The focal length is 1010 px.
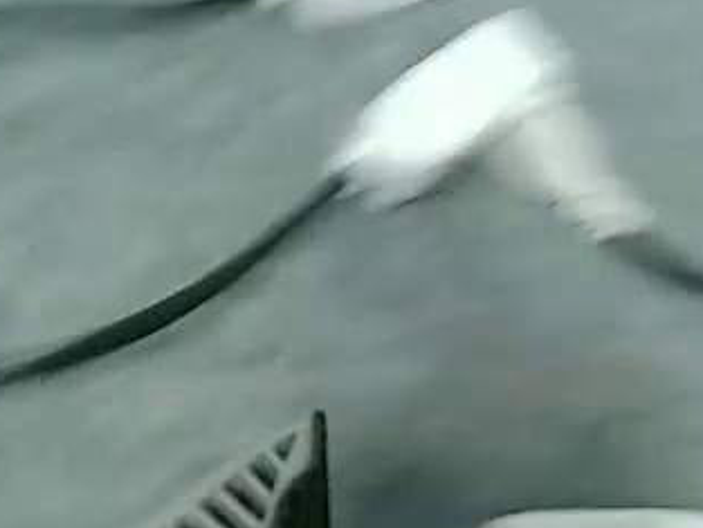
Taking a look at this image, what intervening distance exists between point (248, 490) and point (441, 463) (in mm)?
105

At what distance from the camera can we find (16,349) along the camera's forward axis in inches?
8.06

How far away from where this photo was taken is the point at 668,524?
0.621 ft

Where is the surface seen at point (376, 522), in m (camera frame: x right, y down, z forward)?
(0.005, 0.051, 0.199)

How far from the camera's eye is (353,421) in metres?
0.210

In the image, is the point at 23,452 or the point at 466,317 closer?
the point at 23,452

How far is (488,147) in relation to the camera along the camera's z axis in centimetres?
24.8

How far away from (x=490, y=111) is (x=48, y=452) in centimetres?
11.7

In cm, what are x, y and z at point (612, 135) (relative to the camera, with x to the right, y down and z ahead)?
(7.0, -3.5, 26.8)

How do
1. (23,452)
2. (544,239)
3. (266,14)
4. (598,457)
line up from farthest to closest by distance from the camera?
(266,14)
(544,239)
(598,457)
(23,452)

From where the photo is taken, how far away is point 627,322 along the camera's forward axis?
235 mm

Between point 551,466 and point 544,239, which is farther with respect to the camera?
point 544,239

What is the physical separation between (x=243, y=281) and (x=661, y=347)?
0.098 m

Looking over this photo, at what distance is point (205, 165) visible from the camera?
0.780 ft

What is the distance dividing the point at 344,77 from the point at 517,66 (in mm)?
48

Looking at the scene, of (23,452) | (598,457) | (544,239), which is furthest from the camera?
(544,239)

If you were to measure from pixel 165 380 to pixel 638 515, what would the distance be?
0.097m

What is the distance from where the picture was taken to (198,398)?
8.14 inches

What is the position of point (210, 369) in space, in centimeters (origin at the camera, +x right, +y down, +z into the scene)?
(-2.9, 2.2, 21.0)

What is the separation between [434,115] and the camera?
221 mm

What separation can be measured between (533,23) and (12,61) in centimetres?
13.9

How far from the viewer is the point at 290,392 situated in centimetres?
21.1

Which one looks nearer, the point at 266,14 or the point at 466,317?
the point at 466,317
